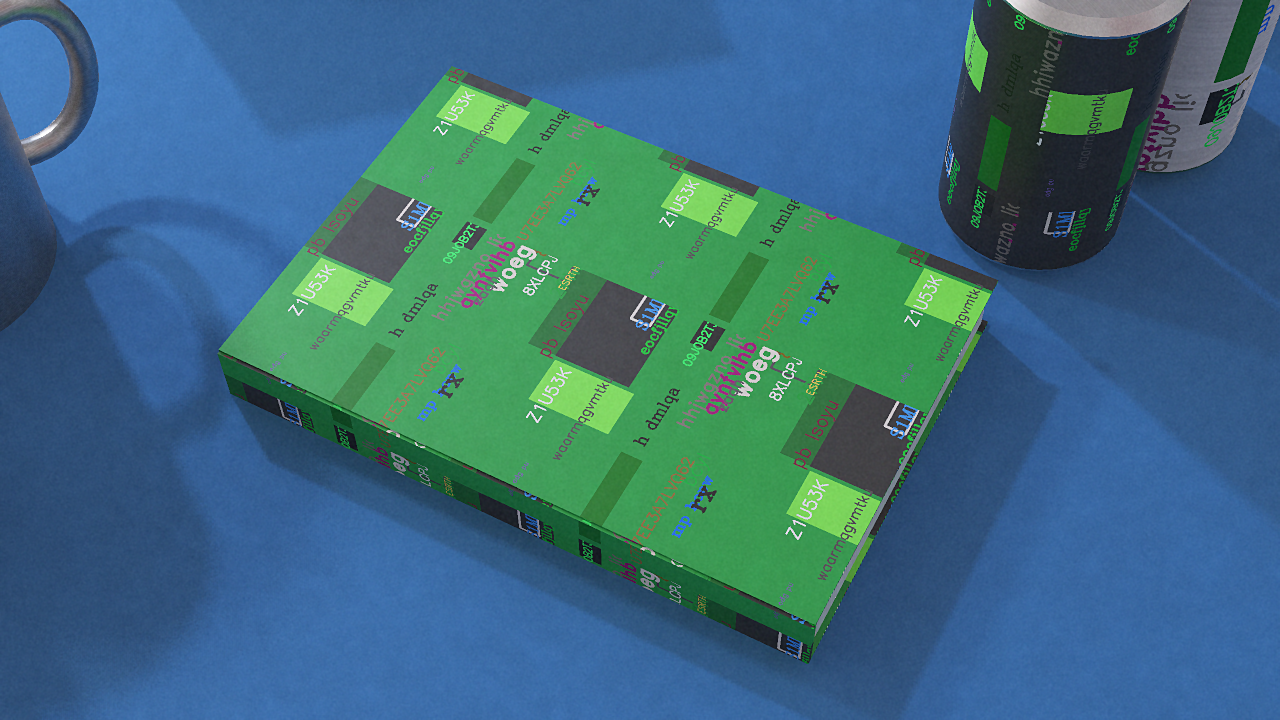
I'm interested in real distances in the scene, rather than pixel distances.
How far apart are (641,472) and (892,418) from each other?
83 mm

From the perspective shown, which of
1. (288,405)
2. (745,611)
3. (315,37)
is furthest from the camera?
(315,37)

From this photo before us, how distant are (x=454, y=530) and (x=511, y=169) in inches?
5.37

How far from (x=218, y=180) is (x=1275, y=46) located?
41.1 centimetres

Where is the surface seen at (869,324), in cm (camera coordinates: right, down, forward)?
(7.6, -1.2, 60.9)

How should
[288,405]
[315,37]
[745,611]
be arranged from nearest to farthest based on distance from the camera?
[745,611], [288,405], [315,37]

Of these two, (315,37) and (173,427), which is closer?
(173,427)

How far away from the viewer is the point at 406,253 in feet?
2.060

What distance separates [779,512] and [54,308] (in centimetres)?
26.9

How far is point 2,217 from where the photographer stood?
0.613 m

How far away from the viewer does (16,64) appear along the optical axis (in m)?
0.716

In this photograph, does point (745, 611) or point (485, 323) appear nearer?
point (745, 611)

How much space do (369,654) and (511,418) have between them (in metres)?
0.086

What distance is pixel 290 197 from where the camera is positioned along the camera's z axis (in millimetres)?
675

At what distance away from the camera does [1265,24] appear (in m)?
0.624

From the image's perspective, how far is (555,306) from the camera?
0.614 m

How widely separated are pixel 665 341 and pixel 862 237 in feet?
0.267

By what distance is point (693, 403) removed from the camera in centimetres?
59.1

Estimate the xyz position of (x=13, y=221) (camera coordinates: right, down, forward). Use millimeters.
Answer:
(-212, -47, 620)

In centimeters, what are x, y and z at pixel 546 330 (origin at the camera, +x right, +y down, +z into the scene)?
(-3.1, -1.0, 60.8)

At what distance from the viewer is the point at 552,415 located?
58.8 centimetres

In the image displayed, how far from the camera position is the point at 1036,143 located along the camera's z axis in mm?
597
